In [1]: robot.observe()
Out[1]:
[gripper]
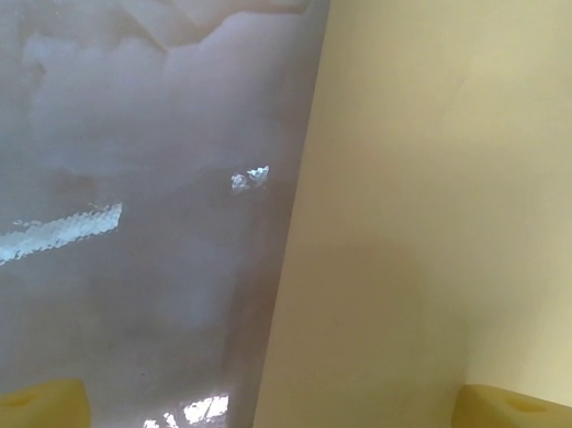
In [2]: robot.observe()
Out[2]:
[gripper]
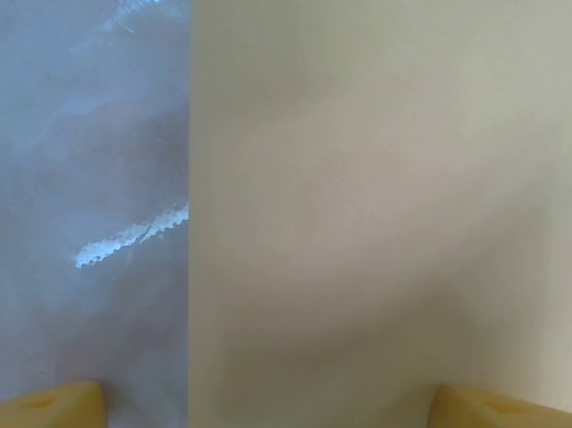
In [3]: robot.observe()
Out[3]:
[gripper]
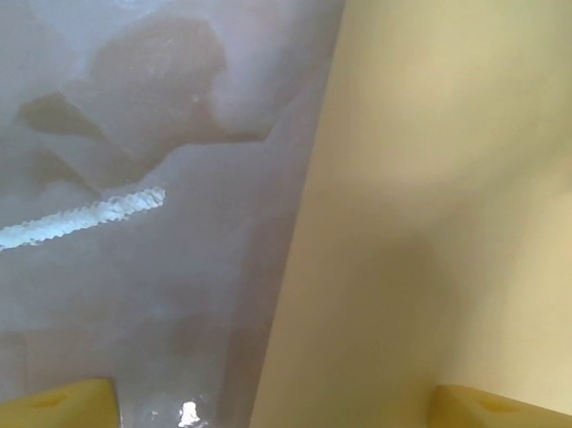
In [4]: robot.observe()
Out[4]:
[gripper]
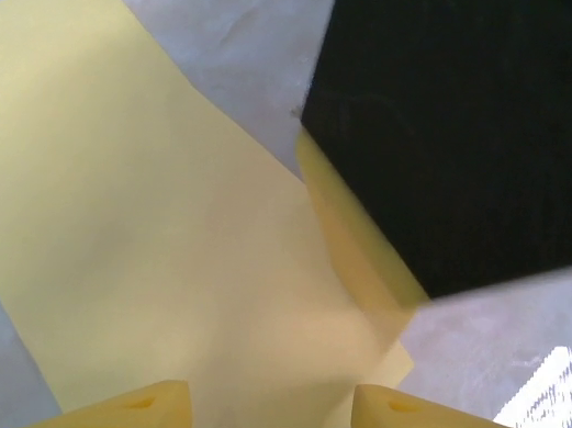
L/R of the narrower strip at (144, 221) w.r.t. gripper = Left
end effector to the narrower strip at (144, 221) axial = 7 centimetres
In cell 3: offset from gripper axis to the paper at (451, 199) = 4 centimetres to the right / 4 centimetres up
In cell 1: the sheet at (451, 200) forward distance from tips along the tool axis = 3 centimetres
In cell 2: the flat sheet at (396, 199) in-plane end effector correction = 2 centimetres to the right / 4 centimetres up
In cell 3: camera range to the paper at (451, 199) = 9 centimetres
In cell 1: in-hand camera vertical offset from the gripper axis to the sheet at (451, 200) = 4 centimetres up
